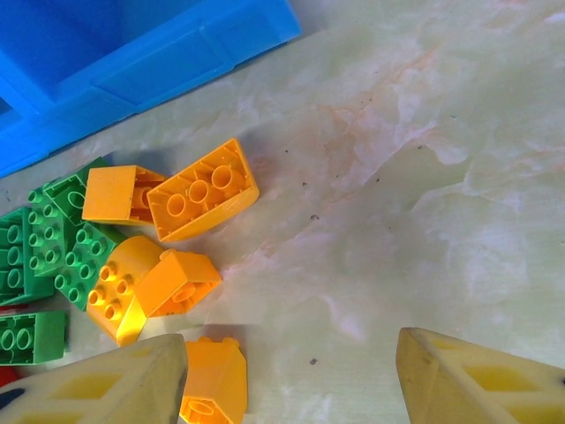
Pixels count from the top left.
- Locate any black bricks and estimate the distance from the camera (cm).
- I'd need a view that shows the black bricks, and this one doesn't.
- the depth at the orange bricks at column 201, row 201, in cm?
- 18.5 cm
